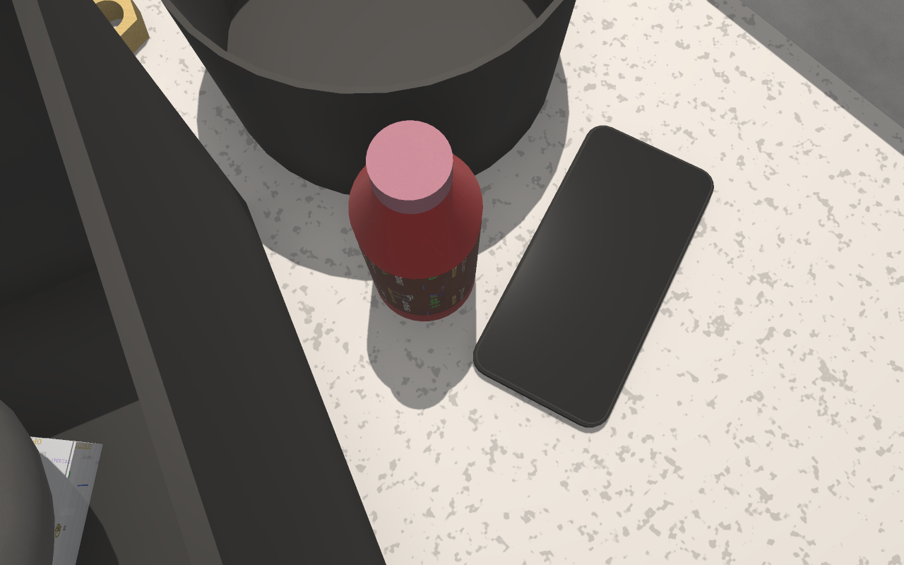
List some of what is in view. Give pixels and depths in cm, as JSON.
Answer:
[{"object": "bottle", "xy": [417, 221], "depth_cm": 25.7}]

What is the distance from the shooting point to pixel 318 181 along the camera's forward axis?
1.251ft

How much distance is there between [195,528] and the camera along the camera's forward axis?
0.435ft

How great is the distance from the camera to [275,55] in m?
0.405

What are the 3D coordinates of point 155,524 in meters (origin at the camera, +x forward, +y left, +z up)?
(0.338, 0.143, -0.116)

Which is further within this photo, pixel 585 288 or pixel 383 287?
pixel 585 288

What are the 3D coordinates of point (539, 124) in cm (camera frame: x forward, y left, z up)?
(39.8, -4.9, 8.9)

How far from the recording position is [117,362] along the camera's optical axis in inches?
14.14

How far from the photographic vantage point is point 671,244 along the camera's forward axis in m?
0.370

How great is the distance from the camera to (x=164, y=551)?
33.5cm

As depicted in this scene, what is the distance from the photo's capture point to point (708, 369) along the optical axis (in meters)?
0.361

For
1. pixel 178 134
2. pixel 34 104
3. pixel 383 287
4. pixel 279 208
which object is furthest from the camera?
pixel 279 208

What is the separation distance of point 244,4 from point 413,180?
0.797 ft

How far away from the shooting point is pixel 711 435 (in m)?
0.352

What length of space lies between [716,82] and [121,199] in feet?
1.137

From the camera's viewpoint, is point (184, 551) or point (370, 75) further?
point (370, 75)

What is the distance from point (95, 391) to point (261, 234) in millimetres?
115

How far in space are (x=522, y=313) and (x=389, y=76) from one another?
15.7cm
